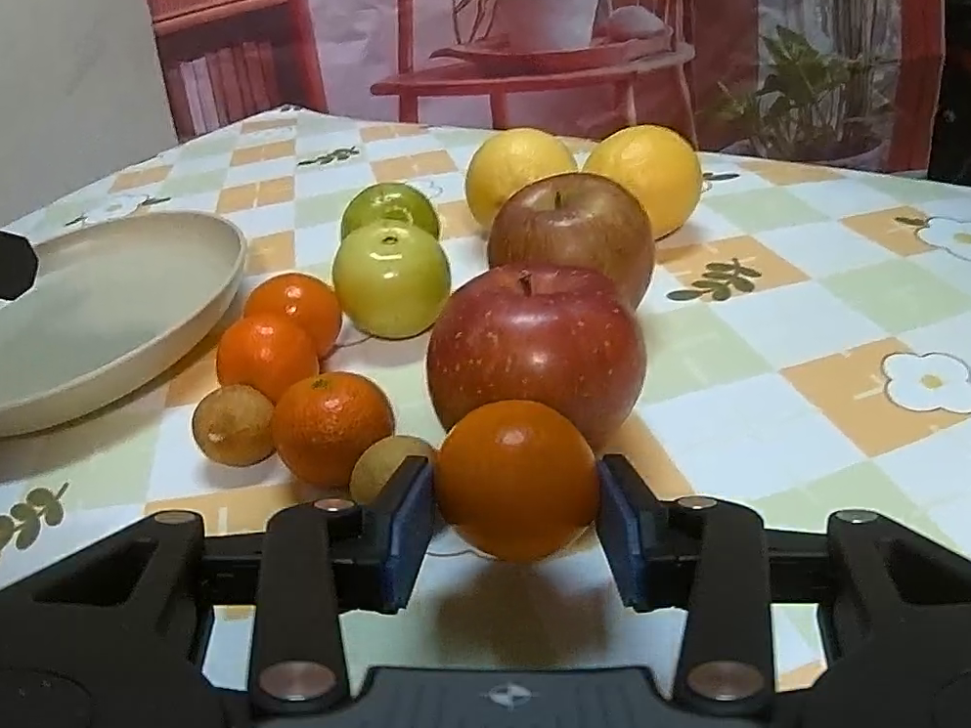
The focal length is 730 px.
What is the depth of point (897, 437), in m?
0.210
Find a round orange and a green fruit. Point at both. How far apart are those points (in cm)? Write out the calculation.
Round orange: pixel (516, 483), depth: about 12.9 cm
Green fruit: pixel (386, 200), depth: about 32.5 cm
Gap across the image: about 9.4 cm
Depth gap = 32.5 - 12.9 = 19.6 cm
Straight-line distance = sqrt(gap across the image^2 + depth gap^2) = sqrt(9.4^2 + 19.6^2) = 21.7 cm
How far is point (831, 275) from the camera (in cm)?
31.0
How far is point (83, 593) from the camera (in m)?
0.070
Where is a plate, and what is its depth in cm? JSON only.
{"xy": [120, 302], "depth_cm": 34.0}
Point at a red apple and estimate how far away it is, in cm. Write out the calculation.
Pixel: (527, 332)
Edge pixels: (430, 336), (645, 366)
Size in the image = sqrt((645 - 430)^2 + (366 - 336)^2) = 217 px
True size: about 5.9 cm
Depth = focal length * true size / size in the image = 730 * 5.9 / 217 = 19.8 cm
